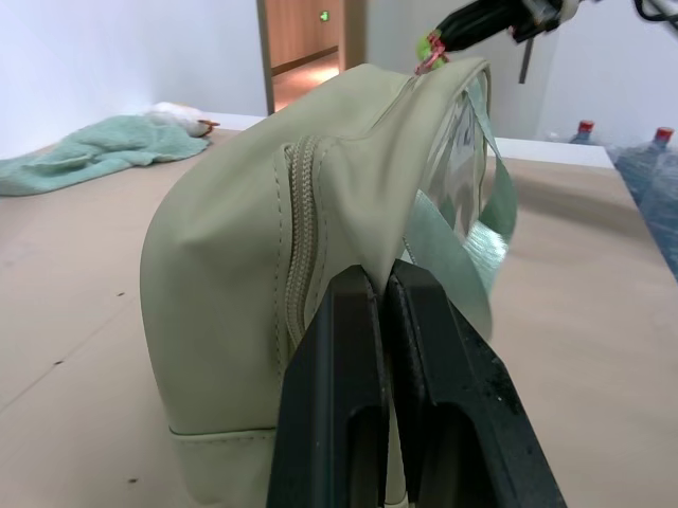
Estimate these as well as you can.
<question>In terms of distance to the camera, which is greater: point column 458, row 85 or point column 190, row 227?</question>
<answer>point column 458, row 85</answer>
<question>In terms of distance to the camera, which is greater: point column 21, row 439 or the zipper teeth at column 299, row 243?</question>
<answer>point column 21, row 439</answer>
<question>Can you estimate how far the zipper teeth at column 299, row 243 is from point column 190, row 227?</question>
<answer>0.029 metres</answer>
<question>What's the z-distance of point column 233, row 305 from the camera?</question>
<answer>0.113 metres</answer>
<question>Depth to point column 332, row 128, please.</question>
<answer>0.126 metres</answer>
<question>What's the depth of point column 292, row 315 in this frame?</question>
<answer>0.114 metres</answer>
